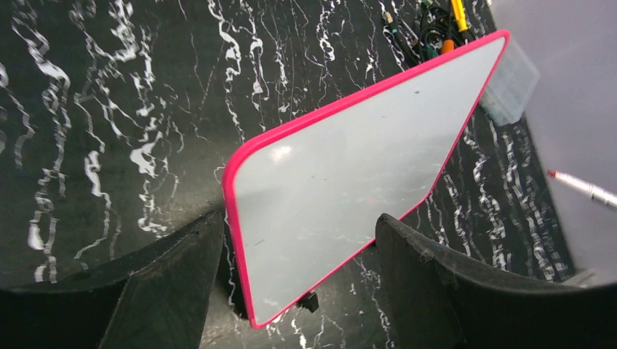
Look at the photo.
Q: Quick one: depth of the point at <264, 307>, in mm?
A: Looks like 336 mm.
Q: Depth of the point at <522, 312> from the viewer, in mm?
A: The point at <522, 312> sits about 50 mm away.
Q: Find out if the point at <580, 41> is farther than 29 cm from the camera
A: Yep
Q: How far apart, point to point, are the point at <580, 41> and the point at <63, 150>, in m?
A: Best guess: 0.977 m.
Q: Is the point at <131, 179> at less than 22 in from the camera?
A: Yep
